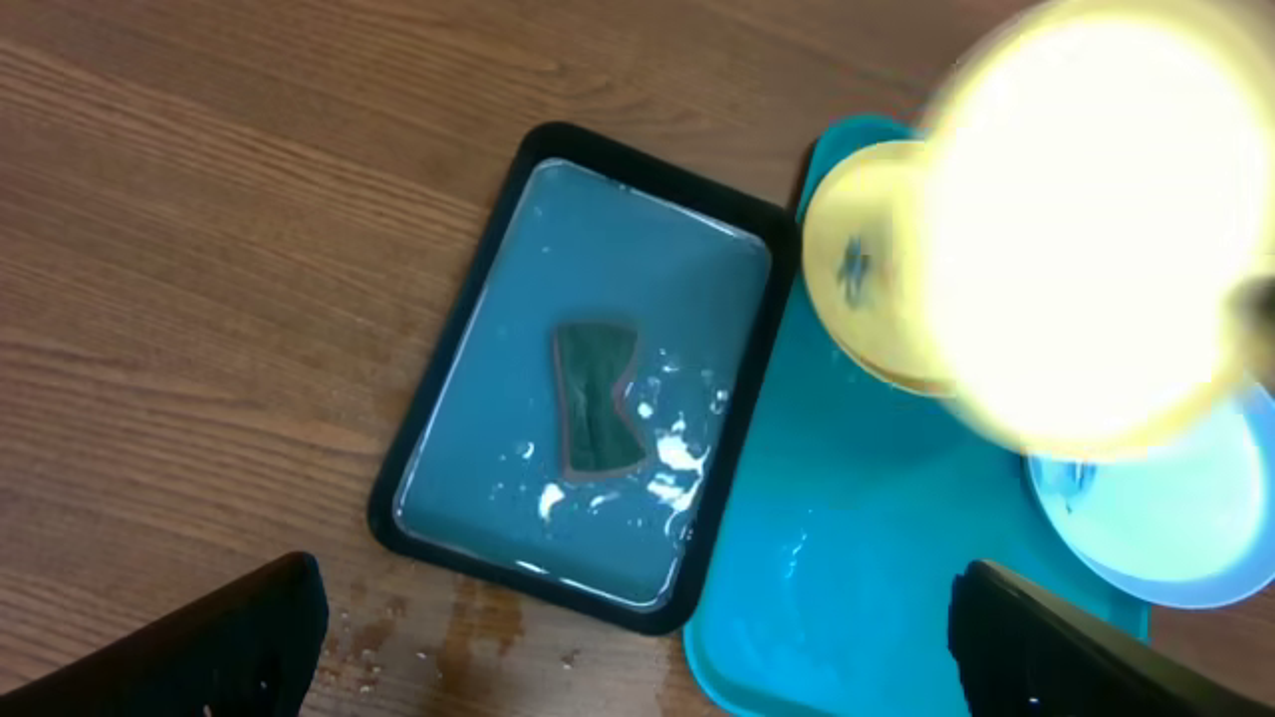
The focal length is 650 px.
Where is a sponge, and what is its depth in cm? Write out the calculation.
Position in the image: (592, 401)
Opposite edges: (593, 321), (603, 470)
Span in pixels = sqrt((603 - 593)**2 + (470 - 321)**2) = 149 px
Physical span ~ 9.2 cm
Distance = focal length * physical span / span in pixels = 650 * 9.2 / 149 = 40.1 cm
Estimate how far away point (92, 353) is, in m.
0.361
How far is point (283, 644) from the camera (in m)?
0.084
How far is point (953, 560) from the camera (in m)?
0.424
